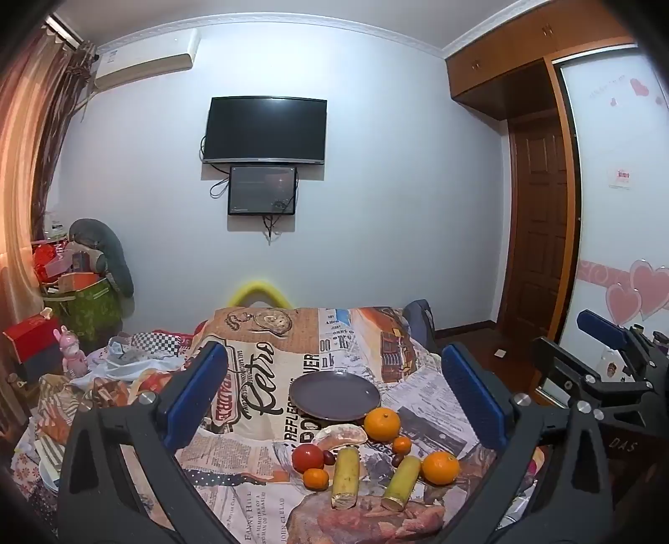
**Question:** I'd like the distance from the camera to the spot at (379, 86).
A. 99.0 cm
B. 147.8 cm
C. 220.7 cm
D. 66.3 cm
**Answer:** B.

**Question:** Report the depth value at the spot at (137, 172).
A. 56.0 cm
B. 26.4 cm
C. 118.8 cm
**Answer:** C.

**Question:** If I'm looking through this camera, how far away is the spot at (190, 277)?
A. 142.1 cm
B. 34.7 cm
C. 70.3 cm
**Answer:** A.

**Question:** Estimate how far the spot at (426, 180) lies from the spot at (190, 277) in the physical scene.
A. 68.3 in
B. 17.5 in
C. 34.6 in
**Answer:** A.

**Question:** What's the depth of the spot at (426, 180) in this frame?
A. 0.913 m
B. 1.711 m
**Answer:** B.

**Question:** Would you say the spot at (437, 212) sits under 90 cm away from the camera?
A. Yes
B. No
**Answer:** B.

